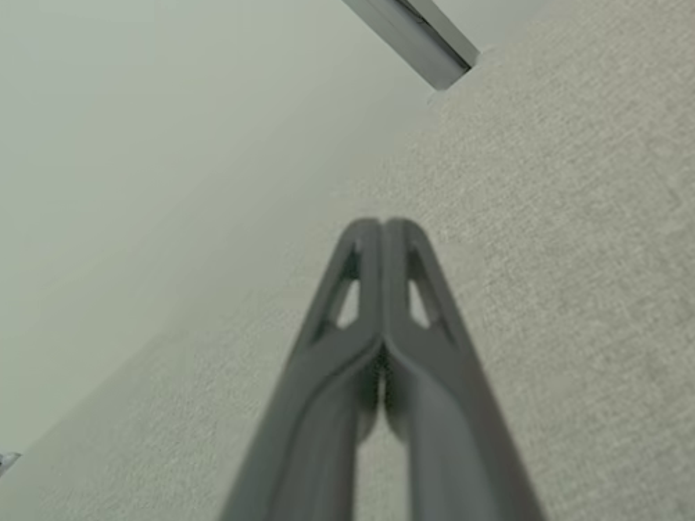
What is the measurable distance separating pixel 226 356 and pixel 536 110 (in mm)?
227

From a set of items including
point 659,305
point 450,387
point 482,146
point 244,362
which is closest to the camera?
point 450,387

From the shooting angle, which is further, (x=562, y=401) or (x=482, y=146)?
(x=482, y=146)

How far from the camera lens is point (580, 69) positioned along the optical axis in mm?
306

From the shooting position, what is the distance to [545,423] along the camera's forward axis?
206mm

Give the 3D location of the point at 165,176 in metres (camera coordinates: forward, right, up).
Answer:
(0.835, -0.220, 0.103)

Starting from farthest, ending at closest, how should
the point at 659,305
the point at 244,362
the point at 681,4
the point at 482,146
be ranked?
1. the point at 244,362
2. the point at 482,146
3. the point at 681,4
4. the point at 659,305

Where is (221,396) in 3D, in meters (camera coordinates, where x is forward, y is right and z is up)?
(0.383, -0.068, -0.073)

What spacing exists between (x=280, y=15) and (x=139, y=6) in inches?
5.72

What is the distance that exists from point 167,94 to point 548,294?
2.051 ft

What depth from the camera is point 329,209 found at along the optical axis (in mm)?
444

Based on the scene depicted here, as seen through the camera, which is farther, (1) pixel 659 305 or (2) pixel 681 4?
(2) pixel 681 4

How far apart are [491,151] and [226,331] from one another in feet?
0.691

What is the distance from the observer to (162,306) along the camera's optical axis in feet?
3.222

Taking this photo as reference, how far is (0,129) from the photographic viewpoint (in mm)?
801

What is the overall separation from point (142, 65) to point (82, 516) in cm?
47.9

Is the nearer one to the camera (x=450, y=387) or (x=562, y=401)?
(x=450, y=387)

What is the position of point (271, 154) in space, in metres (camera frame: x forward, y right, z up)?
(0.806, -0.090, 0.127)

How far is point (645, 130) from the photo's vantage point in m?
0.245

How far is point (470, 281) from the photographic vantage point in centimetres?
27.1

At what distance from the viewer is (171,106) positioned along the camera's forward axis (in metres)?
0.769

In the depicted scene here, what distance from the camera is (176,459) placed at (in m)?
0.380

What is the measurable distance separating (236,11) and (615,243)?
0.572m
